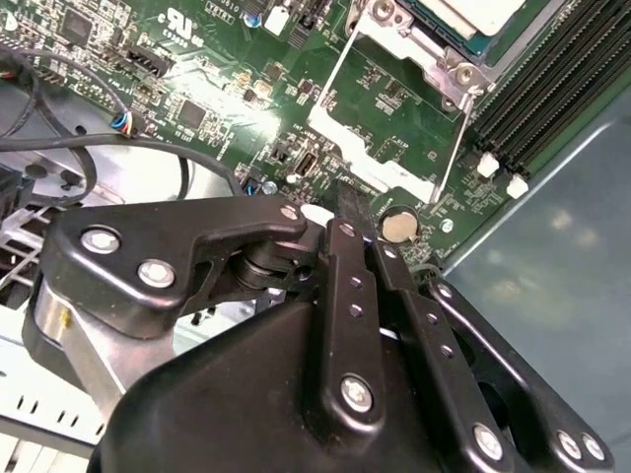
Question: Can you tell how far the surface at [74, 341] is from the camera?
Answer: 7.0 cm.

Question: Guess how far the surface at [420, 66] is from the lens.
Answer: 16.6 cm.

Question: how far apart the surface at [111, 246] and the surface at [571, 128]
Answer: 20.7 cm.

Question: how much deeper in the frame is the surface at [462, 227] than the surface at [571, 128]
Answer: 3.3 cm.

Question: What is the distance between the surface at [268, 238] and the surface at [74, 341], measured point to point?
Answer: 5.1 cm.

